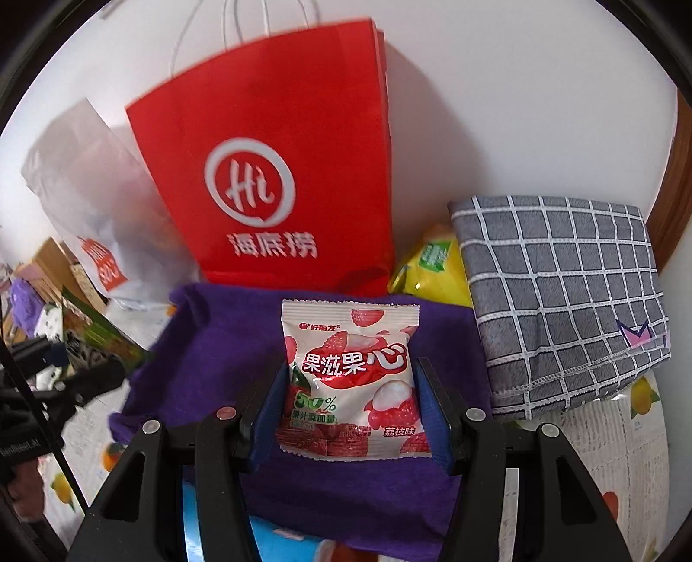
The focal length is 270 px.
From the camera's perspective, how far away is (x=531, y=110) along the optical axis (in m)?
0.188

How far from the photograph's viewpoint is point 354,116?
0.151 meters

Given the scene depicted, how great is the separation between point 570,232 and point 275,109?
1.065 ft

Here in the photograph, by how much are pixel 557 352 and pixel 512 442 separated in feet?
0.612

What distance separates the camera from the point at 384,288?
10.62 inches

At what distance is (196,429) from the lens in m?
0.068

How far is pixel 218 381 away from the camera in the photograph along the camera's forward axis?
242 mm

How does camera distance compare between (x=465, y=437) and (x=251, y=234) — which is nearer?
(x=465, y=437)

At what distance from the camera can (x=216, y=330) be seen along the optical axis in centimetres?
28.8

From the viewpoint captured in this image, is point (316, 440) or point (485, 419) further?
point (316, 440)

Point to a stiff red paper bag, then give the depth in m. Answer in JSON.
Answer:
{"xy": [269, 151], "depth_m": 0.172}

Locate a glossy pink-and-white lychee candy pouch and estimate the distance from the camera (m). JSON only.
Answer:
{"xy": [351, 371], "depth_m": 0.104}

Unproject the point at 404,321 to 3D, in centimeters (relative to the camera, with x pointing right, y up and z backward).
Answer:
(2.6, -1.4, -12.8)

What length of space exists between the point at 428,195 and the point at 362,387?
26.4 centimetres

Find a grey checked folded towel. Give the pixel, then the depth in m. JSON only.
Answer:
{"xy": [562, 302], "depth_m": 0.212}

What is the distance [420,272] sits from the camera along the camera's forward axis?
261 mm

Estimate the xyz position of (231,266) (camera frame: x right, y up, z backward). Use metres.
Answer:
(-0.136, 0.031, -0.278)

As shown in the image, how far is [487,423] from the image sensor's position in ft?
0.222

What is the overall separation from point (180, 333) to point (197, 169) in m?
0.189
